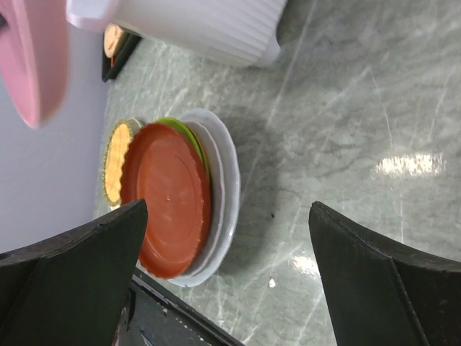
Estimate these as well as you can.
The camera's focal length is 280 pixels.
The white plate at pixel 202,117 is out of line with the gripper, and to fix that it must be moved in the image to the right.
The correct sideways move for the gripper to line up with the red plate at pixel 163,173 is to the left.
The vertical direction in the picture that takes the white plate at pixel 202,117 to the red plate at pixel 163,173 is down.
